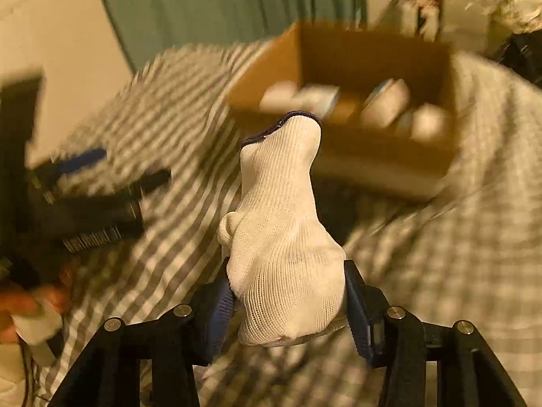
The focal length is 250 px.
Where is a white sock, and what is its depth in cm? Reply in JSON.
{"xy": [286, 273], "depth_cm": 9.4}
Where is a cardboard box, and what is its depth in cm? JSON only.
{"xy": [352, 59], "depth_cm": 30.7}
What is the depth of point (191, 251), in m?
0.22
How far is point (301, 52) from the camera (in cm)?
32.1
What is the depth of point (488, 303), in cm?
10.7
